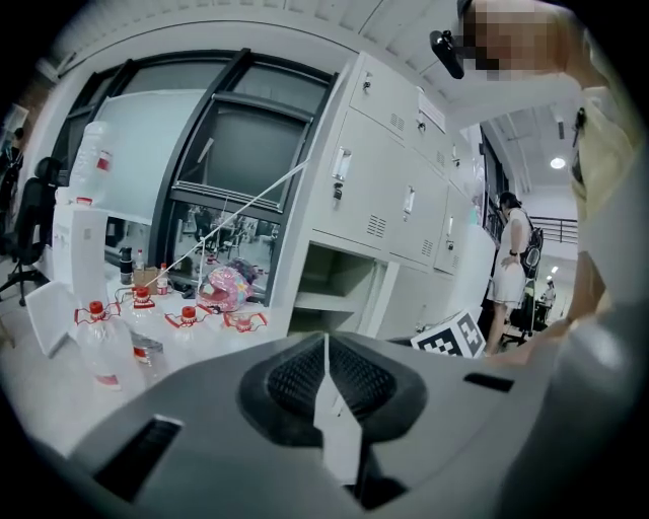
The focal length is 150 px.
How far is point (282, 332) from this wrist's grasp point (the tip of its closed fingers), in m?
0.40

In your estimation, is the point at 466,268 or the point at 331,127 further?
the point at 466,268

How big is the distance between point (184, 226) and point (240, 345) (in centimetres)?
104.2

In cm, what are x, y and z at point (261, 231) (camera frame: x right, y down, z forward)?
(-50.7, -21.2, 114.4)

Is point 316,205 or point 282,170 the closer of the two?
point 316,205

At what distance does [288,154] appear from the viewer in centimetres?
105.5

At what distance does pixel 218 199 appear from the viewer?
0.89 metres

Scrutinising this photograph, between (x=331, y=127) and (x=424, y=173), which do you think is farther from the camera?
(x=424, y=173)

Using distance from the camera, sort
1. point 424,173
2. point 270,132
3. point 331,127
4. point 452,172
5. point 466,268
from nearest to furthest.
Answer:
point 331,127 < point 424,173 < point 452,172 < point 466,268 < point 270,132

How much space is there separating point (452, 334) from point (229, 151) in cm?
153.6

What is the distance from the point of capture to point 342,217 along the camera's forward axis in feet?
1.46

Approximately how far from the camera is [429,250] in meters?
0.60

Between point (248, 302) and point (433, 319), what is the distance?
47.02 inches

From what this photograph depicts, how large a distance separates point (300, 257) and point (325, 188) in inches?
8.33

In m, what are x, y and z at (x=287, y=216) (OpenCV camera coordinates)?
(-0.273, -0.303, 1.062)

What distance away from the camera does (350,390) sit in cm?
7.6

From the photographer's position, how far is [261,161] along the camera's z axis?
3.345 ft

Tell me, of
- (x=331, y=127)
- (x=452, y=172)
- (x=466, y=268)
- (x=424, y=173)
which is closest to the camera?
(x=331, y=127)

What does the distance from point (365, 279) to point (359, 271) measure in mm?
58

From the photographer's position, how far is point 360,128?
0.41m

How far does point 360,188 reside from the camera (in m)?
0.45

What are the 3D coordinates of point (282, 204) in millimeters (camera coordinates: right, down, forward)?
(-308, -389, 1039)

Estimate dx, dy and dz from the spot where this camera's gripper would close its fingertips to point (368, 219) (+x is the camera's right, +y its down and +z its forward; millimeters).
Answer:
(131, -179, 365)

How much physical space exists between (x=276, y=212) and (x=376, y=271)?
2.719 feet

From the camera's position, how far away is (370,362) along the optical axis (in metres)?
0.06

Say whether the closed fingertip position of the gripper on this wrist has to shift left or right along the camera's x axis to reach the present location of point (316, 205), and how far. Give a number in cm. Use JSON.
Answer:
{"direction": "left", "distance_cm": 3.2}

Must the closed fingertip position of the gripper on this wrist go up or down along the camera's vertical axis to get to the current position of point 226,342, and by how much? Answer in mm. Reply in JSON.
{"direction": "down", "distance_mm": 313}
